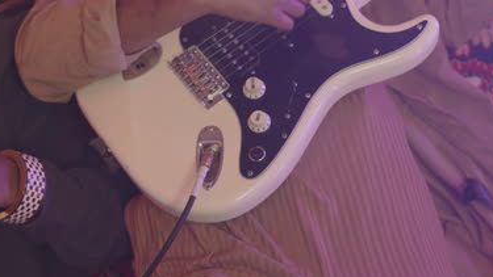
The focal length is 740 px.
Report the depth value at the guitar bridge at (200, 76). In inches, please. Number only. 36.7
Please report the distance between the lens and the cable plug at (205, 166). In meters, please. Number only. 0.865
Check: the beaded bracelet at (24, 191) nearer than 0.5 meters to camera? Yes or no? no
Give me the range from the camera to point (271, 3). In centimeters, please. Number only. 88.4
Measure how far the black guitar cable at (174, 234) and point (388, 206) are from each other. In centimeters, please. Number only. 27.1
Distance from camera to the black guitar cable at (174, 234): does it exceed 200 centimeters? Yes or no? no
